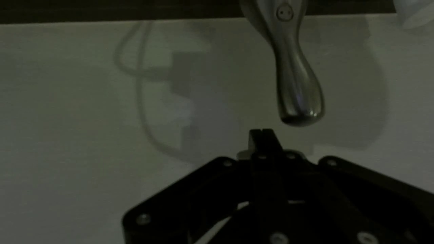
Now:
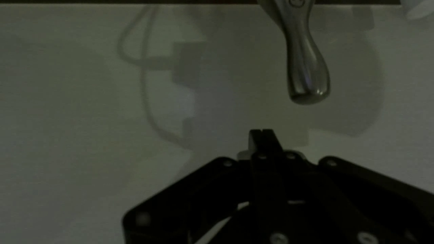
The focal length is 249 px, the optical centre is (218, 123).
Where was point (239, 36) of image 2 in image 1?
[231, 51]
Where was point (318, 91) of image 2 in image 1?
[312, 112]
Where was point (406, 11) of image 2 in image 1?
[403, 21]
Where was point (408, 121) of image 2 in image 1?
[412, 133]
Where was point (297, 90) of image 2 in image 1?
[288, 112]
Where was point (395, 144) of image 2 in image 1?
[400, 158]
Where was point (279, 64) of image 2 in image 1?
[273, 78]
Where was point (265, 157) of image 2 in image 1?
on the gripper
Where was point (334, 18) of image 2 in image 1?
[329, 29]
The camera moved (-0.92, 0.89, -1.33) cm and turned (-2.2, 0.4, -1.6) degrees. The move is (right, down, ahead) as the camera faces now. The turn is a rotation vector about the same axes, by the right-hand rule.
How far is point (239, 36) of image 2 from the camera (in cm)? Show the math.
In image 1: (231, 51)
Lens distortion: small
With the camera's turn undone = (231, 51) rotated by (2.2, -0.4, 1.6) degrees = (232, 41)
Shift in x = 232 − 239 = -7 px, too small to triangulate
Estimated depth ≈ 28.2 cm
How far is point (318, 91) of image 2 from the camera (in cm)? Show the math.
In image 1: (312, 112)
Lens distortion: small
With the camera's turn undone = (312, 112) rotated by (2.2, -0.4, 1.6) degrees = (311, 105)
Shift in y = 105 − 91 = 14 px
Pixels from centre = 105 − 123 = -18 px
Depth = (focal length × move down − pixels from centre × move ahead) / shift = (249 × 0.89 − (-18) × (-1.33)) / 14 = (221.61 − 23.94) / 14 = 197.67 / 14 = 14.1 cm
